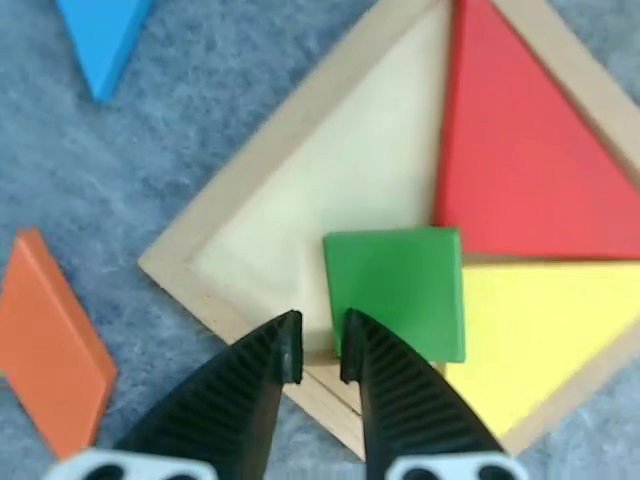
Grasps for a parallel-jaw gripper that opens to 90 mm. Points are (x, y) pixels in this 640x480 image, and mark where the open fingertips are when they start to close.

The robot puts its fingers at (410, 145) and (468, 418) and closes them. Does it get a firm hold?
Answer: Yes

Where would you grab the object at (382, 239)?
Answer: [[421, 137], [444, 430]]

